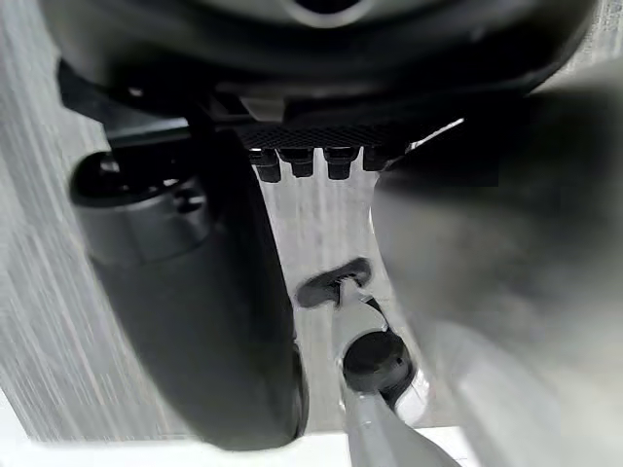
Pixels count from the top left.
Question: how much deeper in the frame is pixel x=18, y=390 than pixel x=545, y=246
In centimeters, please. Roughly is fine. Number only.
Answer: 73

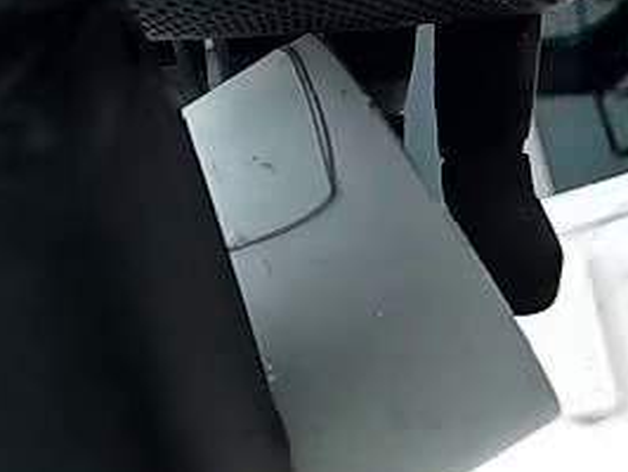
Question: how much deeper in the frame is pixel x=591, y=286 than pixel x=149, y=3
In centimeters, please. Roughly is fine. Number only.
Answer: 84

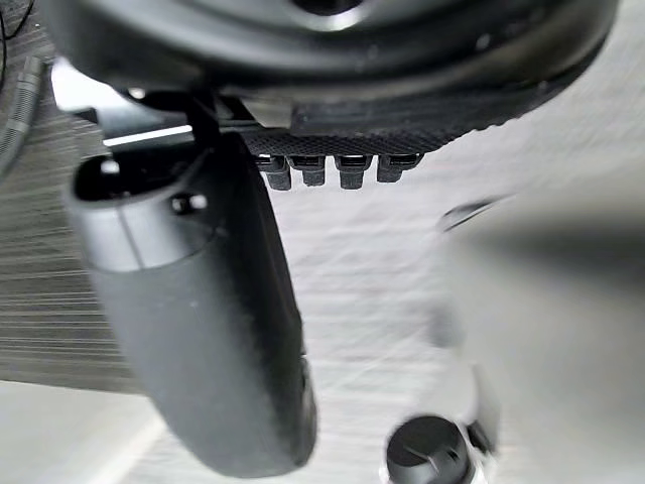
Question: how much deeper in the frame is pixel x=516, y=148 than pixel x=372, y=151
In centimeters, please. Roughly is fine. Number only.
Answer: 46

